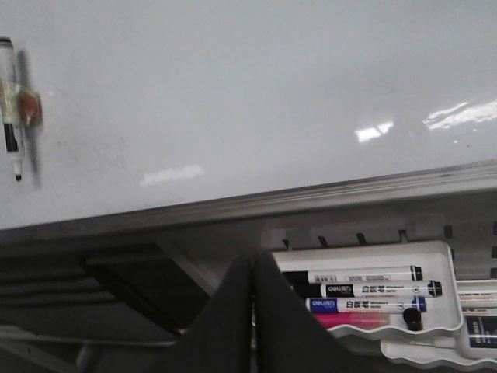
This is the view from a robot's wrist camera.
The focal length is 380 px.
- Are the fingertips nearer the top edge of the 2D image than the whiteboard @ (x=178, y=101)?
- No.
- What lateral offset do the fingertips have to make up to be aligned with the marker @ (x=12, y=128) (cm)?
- My estimate is 22.7 centimeters left.
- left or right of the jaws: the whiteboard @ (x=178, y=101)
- Looks like left.
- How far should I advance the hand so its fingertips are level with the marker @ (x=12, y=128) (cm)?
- 26.8 centimeters along the approach axis.
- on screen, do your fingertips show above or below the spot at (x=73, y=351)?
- In the photo, the fingertips are above the spot at (x=73, y=351).
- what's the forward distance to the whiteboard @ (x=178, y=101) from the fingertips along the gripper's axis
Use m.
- Looks like 0.222 meters.
